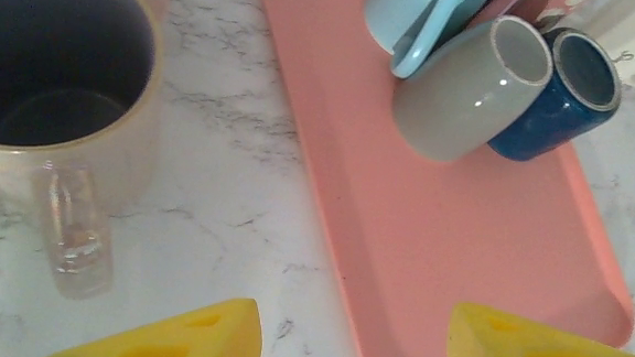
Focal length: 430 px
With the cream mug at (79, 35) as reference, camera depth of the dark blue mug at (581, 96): farther.
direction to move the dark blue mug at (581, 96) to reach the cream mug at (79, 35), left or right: left
